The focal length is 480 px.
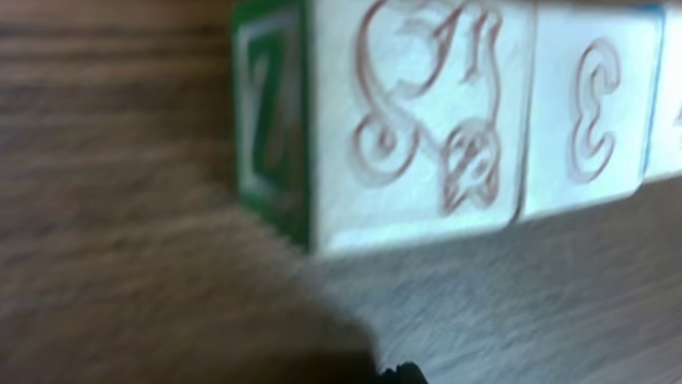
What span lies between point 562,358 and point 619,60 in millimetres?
90

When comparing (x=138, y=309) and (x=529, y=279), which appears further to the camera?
(x=529, y=279)

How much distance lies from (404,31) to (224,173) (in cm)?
3.8

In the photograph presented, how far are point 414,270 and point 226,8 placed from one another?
58 millimetres

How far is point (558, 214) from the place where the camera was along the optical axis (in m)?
0.113

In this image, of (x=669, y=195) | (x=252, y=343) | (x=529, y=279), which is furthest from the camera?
(x=669, y=195)

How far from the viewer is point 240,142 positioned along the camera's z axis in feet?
0.234

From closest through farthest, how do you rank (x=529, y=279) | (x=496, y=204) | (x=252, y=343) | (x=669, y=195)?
(x=496, y=204) < (x=252, y=343) < (x=529, y=279) < (x=669, y=195)

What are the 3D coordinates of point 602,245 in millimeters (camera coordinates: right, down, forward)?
(73, 15, 124)

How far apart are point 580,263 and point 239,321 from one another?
91mm

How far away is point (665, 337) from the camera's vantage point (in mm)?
152

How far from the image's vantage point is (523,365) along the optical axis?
0.117 m

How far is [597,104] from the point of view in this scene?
0.218ft

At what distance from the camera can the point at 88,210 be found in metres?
0.068

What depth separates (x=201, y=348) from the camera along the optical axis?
0.258 ft

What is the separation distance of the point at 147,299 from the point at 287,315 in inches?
0.91

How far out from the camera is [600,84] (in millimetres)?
66

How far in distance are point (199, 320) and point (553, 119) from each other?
62 millimetres

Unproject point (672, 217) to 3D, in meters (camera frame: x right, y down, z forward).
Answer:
(0.105, 0.008, 0.139)

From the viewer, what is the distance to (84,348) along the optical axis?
0.071 m

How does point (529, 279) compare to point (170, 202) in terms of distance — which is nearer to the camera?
point (170, 202)

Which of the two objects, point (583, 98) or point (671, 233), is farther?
point (671, 233)

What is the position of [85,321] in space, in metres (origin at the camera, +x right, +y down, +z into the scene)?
(-0.036, 0.019, 0.070)
